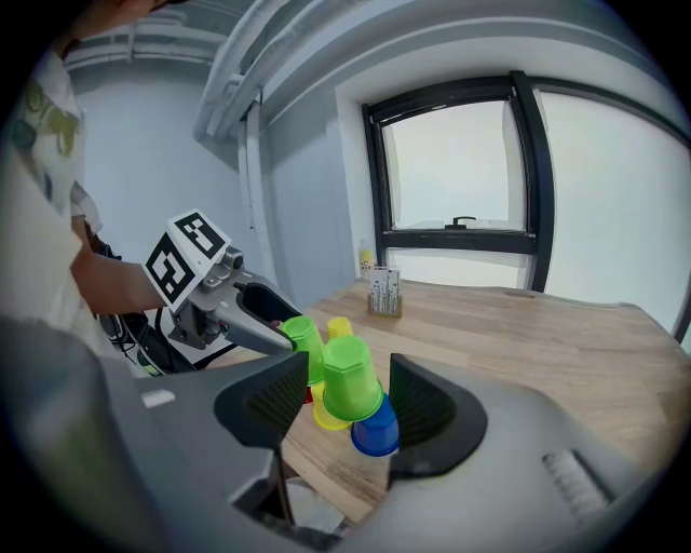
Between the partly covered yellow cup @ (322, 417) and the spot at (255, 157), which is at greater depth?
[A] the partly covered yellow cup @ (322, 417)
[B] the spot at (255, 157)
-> B
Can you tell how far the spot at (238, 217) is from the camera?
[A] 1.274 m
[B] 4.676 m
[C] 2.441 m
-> A
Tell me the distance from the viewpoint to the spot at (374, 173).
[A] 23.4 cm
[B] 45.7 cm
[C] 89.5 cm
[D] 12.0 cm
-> C
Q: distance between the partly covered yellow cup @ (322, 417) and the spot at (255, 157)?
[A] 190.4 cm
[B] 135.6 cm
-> B
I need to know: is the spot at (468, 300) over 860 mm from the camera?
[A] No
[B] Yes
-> A
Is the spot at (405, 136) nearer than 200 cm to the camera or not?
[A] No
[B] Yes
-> B
